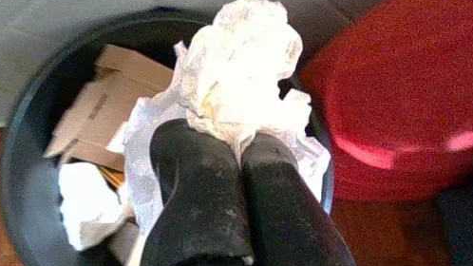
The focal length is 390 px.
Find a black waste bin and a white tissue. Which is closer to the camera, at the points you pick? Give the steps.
Black waste bin: pixel (28, 177), depth ≈ 35.5 cm
White tissue: pixel (92, 209), depth ≈ 43.0 cm
Compare the depths: 35.5 < 43.0
Answer: black waste bin
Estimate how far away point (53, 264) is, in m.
0.332
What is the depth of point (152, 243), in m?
0.059
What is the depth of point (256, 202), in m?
0.063
